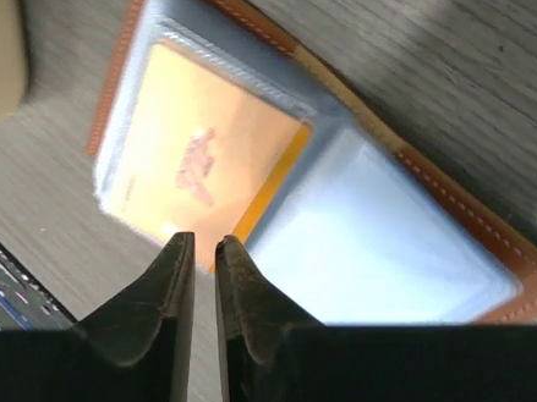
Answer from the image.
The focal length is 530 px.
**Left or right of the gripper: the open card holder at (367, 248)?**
Right.

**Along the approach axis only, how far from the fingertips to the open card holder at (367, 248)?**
6 millimeters.

